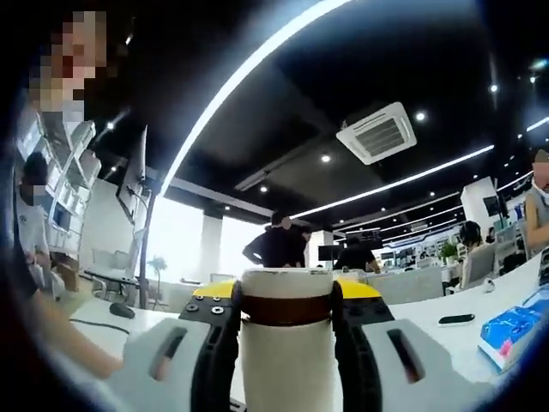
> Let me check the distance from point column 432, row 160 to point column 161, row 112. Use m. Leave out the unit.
5.124
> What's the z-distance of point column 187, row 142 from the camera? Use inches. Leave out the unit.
84.7
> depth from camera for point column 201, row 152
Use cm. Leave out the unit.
300.0
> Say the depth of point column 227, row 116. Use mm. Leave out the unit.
2334
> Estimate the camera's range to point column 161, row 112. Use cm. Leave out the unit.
202.6
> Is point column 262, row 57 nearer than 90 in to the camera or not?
Yep
